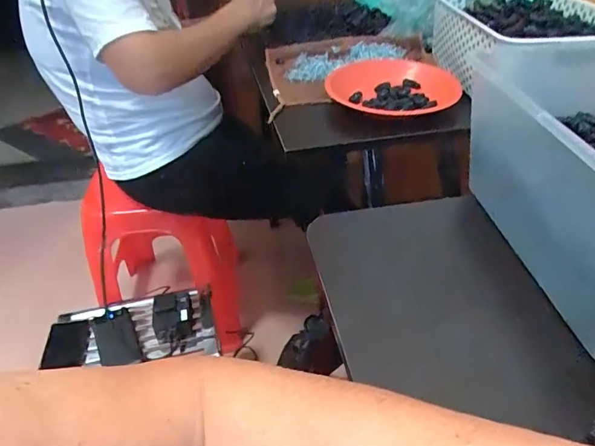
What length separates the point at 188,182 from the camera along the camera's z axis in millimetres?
942

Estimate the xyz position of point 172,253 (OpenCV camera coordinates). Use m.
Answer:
(-0.429, 0.105, 1.544)

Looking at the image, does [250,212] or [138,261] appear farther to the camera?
[138,261]

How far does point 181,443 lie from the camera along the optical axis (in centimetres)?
24.4

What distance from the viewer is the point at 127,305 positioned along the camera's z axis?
957 mm

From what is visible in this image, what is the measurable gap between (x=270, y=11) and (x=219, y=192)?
0.395 meters

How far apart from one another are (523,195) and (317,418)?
29.3 cm

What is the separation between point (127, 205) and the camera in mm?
971

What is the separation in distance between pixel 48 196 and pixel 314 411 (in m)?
1.796

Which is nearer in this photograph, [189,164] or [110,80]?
[110,80]

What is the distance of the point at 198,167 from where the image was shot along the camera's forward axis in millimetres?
927

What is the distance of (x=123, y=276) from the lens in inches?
55.43

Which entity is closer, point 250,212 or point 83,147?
point 250,212

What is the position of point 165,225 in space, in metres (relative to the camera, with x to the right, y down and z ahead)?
(-0.308, 0.006, 1.047)

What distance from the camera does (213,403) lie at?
0.257m

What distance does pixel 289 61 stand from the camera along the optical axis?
84.6cm

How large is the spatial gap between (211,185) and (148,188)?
0.131m

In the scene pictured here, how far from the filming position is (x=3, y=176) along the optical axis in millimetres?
1768

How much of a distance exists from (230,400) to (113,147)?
70.6 cm

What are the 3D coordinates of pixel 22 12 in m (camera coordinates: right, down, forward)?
(-0.434, -0.333, 0.710)

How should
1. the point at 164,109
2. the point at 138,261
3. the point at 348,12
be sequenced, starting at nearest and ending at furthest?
the point at 164,109 < the point at 348,12 < the point at 138,261

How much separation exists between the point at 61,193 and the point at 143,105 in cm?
109.4

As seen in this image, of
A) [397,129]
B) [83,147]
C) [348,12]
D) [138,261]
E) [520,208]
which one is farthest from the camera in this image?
[83,147]
